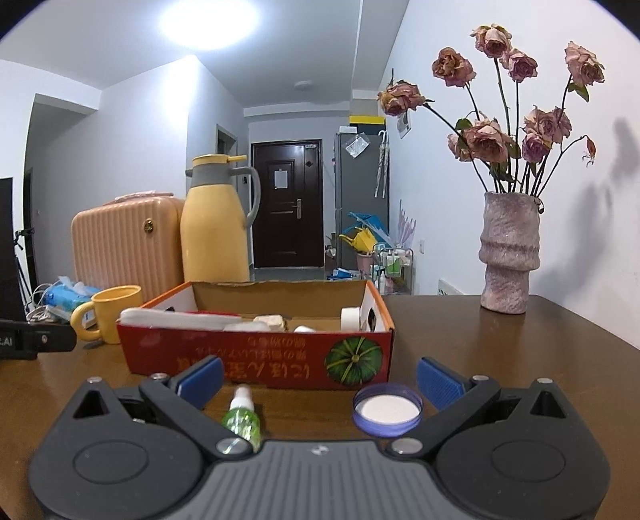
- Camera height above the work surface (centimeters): 18.0
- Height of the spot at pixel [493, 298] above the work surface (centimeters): 2.9
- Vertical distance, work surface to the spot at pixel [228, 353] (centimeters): 4.4
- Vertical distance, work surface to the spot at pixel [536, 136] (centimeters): 33.8
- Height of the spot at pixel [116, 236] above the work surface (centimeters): 17.3
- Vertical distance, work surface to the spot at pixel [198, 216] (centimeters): 19.5
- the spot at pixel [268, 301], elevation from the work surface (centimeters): 3.7
